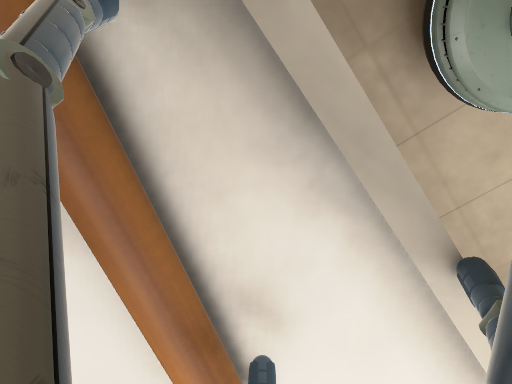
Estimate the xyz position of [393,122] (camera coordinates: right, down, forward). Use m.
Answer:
(0.403, -0.204, 1.127)

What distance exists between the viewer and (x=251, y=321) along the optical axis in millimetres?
242

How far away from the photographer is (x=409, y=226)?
0.580 ft

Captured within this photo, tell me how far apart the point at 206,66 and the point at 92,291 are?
15.3 centimetres

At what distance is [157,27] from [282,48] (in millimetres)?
62

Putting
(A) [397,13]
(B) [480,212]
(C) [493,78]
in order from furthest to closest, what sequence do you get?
(B) [480,212]
(A) [397,13]
(C) [493,78]

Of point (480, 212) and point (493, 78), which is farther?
point (480, 212)

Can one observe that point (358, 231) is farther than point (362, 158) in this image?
Yes

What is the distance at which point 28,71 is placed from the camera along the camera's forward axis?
0.219ft

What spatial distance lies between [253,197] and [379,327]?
120mm

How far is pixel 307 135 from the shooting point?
190 mm

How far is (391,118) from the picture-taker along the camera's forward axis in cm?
112.2

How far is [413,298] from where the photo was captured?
0.232 m

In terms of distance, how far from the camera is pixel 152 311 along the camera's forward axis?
7.64 inches

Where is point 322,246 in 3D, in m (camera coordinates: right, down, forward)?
(0.038, 0.031, 0.218)

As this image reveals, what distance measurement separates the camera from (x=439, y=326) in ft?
0.791

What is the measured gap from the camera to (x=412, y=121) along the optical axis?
1.125 metres

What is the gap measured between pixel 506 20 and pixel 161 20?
0.843m

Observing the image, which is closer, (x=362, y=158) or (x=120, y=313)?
(x=362, y=158)

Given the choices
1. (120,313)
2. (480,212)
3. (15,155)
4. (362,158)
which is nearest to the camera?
(15,155)

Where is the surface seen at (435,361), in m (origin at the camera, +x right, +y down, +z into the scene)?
(0.118, 0.112, 0.254)

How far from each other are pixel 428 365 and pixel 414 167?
102.0 cm
